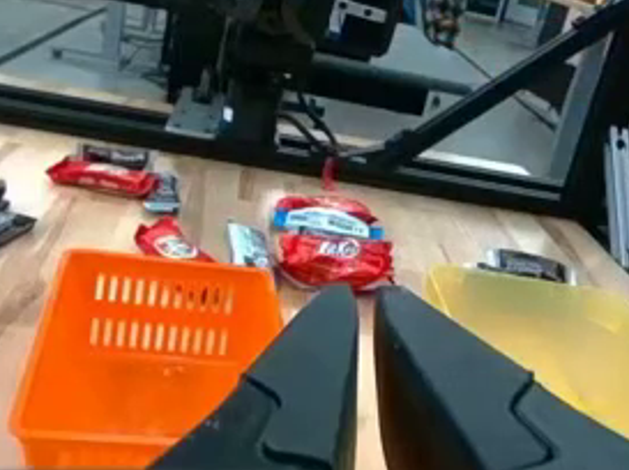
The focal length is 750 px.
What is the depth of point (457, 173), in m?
0.832
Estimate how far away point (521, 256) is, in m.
0.637
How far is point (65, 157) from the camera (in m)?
0.685
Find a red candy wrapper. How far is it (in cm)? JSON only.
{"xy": [74, 171], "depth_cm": 62.3}
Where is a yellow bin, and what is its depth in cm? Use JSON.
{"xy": [561, 328], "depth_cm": 46.9}
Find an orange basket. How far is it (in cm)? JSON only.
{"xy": [157, 330], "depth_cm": 41.4}
